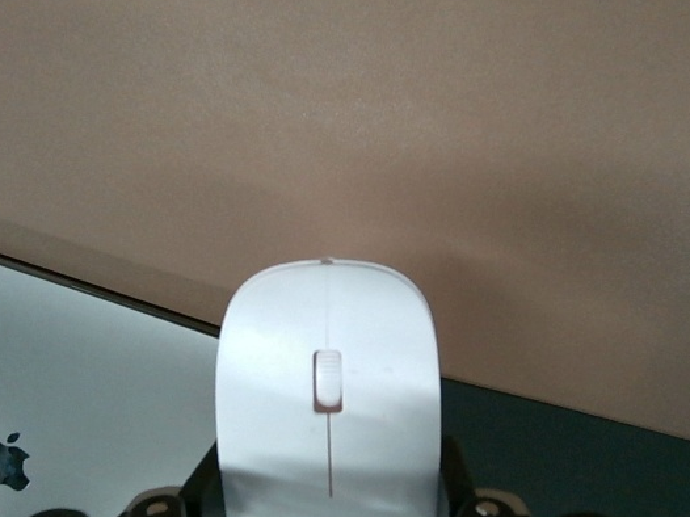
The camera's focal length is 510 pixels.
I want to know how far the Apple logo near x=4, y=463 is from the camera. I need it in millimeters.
Maybe 278 millimeters.
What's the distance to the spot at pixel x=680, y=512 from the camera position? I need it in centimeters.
It's roughly 21.5 centimeters from the lens.
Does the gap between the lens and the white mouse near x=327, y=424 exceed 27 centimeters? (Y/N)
N
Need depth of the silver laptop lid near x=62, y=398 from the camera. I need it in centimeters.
26.2 centimeters.
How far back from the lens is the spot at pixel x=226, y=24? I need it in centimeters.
The camera is 21.9 centimeters from the spot at pixel x=226, y=24.
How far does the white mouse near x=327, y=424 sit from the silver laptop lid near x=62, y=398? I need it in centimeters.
~20.0 centimeters
